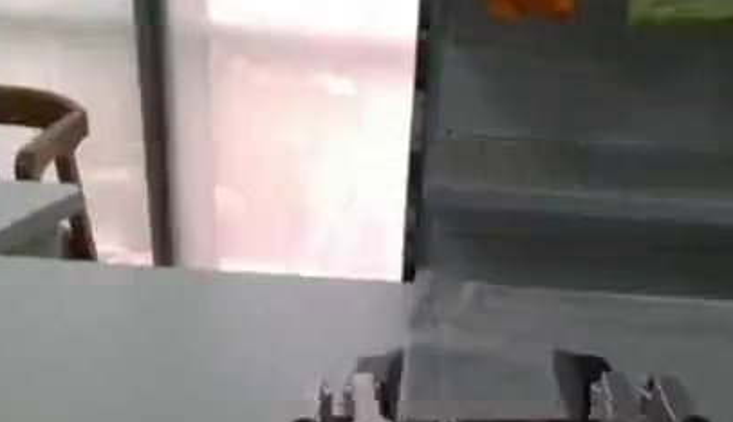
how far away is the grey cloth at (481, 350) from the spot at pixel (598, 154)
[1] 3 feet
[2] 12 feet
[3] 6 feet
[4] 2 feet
[1]
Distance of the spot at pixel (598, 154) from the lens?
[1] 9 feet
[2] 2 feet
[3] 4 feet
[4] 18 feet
[3]
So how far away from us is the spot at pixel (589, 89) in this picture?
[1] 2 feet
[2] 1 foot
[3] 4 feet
[3]
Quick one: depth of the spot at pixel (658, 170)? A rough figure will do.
4 feet
